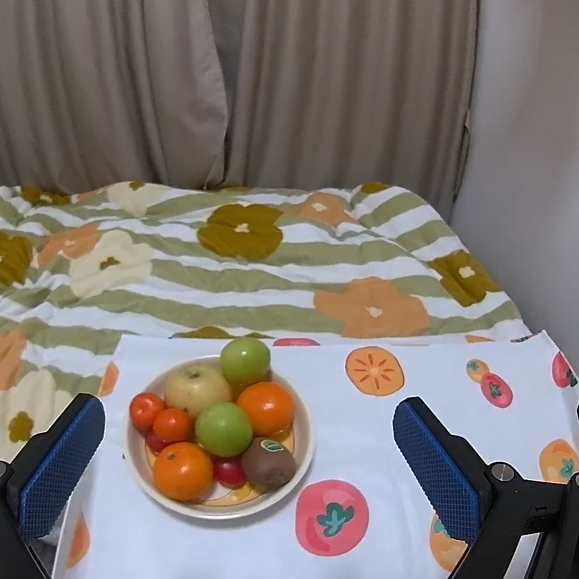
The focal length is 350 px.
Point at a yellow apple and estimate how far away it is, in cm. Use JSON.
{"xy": [196, 387], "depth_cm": 33.6}
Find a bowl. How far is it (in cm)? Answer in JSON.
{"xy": [305, 454], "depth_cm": 31.4}
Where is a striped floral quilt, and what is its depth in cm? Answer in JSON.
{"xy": [229, 269], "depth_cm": 91.8}
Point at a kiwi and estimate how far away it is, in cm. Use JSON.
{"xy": [268, 463], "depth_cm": 28.6}
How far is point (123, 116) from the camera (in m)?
1.124
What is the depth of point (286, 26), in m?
0.951
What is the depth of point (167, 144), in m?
1.183
